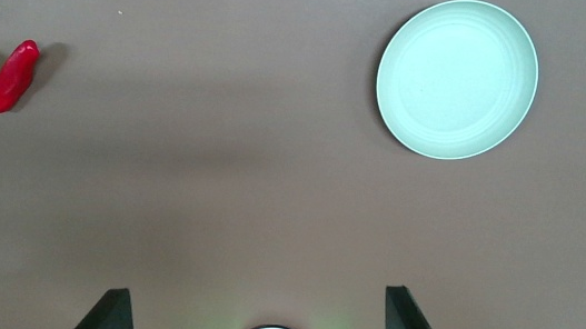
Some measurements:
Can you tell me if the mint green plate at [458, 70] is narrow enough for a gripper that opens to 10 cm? No.
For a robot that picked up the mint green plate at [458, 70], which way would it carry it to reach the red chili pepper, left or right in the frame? Left.
